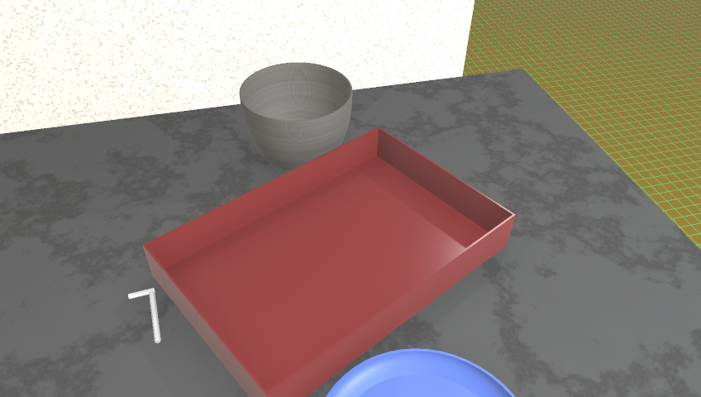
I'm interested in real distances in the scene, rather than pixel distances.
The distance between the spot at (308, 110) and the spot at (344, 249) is 23 centimetres.
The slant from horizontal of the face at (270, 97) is 80 deg.
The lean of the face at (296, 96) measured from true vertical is 13 deg.
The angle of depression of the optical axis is 42 deg.
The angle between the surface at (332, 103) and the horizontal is 77 deg.
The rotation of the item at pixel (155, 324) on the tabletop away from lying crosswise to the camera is 71 deg.
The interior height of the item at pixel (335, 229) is 4 centimetres.
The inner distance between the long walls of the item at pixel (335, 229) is 19 centimetres.
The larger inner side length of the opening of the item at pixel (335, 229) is 29 centimetres.
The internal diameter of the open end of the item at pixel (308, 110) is 12 centimetres.
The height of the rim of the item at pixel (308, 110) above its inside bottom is 7 centimetres.
